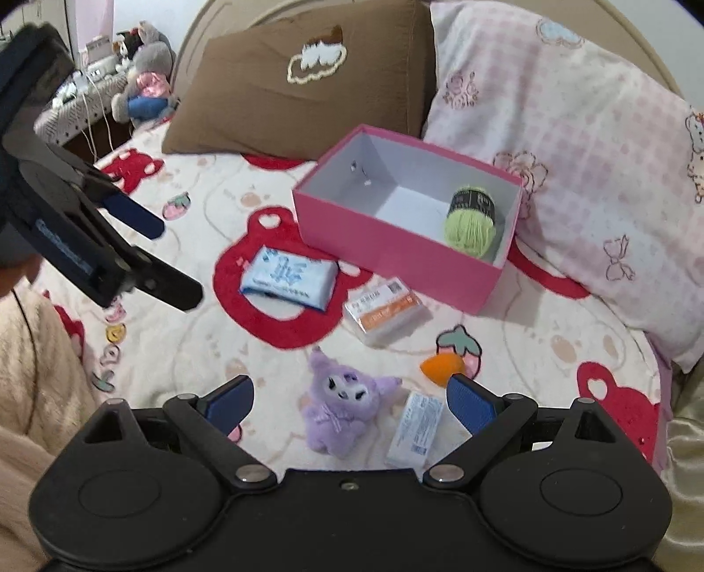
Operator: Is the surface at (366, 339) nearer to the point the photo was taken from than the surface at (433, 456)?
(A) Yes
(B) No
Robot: B
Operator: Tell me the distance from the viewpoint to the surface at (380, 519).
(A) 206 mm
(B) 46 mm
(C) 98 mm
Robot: B
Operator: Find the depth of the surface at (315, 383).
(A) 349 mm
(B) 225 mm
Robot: A
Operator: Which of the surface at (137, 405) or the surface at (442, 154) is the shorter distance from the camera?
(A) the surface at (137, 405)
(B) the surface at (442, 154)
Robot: A
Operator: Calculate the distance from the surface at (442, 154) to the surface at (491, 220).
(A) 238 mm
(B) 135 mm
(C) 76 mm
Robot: B
